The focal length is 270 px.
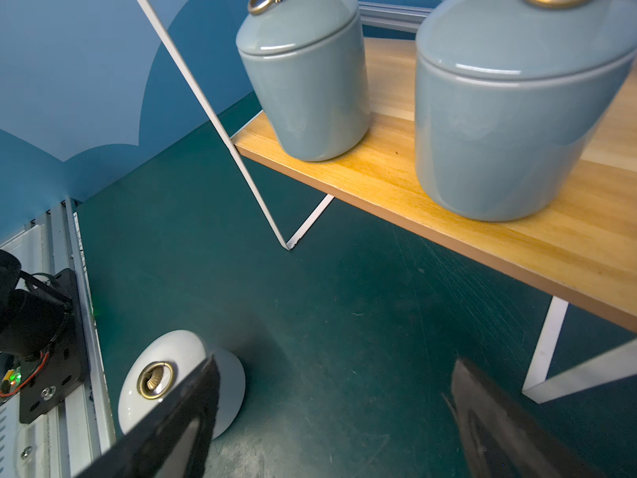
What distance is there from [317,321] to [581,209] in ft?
0.807

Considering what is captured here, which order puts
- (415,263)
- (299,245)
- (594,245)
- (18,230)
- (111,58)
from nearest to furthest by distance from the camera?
(594,245), (415,263), (299,245), (111,58), (18,230)

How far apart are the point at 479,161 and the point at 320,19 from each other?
4.23 inches

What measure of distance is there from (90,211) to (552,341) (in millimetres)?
738

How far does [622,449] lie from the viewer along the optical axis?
200 millimetres

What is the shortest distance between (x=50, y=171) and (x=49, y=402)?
435mm

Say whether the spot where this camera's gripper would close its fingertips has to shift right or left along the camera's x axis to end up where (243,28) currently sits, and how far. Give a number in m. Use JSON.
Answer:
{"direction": "left", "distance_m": 0.050}

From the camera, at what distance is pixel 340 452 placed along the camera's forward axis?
242 millimetres

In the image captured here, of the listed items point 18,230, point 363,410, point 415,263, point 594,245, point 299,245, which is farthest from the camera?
point 18,230

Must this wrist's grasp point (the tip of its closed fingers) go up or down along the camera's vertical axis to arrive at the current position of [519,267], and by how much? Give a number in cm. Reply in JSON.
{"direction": "up", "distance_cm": 3.3}

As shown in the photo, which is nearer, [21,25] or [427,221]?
[427,221]

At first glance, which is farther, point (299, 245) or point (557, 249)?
point (299, 245)

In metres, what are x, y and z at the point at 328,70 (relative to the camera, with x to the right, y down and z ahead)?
(0.006, -0.090, 0.149)

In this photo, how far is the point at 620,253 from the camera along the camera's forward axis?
0.382ft

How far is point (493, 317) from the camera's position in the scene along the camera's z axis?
267 millimetres

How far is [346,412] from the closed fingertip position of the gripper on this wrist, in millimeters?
191

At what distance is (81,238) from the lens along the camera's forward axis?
500mm

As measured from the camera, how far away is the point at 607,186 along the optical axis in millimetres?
134

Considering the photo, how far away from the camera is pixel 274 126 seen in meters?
0.192

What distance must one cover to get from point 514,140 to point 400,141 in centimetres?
9.8

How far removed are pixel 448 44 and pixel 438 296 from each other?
247 mm

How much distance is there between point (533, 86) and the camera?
8.3 cm

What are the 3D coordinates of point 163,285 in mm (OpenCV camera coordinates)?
(-219, 61, 393)

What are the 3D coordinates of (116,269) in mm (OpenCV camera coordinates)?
(-315, 44, 434)

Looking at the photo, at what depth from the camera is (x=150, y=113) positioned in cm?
59.2

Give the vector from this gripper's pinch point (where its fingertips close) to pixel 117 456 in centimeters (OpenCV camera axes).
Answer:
(-4.7, -0.2, -3.6)

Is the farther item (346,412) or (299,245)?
(299,245)
